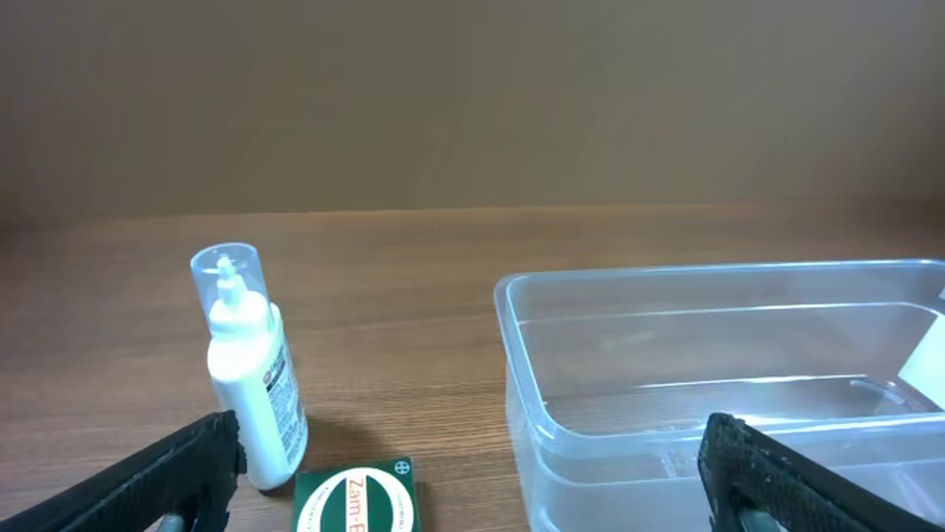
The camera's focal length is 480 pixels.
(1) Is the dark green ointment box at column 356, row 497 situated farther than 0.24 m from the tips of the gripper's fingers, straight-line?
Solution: No.
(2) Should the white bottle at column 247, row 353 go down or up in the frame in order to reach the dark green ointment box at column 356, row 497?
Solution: Down.
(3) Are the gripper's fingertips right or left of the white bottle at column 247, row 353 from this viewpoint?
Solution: Right.
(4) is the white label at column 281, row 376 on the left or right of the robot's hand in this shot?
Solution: Left.
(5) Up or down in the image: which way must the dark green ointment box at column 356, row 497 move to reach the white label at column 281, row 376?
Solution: Up.
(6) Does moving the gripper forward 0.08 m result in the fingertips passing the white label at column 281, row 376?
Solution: No.
